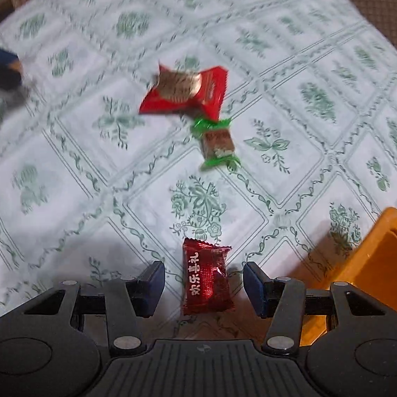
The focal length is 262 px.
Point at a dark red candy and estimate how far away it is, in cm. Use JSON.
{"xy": [205, 279], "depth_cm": 16.4}
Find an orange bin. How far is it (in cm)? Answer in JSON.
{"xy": [389, 263], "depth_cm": 15.7}
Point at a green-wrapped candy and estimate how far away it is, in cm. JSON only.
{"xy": [217, 143], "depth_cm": 18.8}
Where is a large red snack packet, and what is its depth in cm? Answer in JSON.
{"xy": [185, 89], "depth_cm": 17.8}
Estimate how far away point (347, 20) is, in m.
0.32
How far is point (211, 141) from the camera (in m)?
0.19
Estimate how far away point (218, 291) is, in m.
0.16
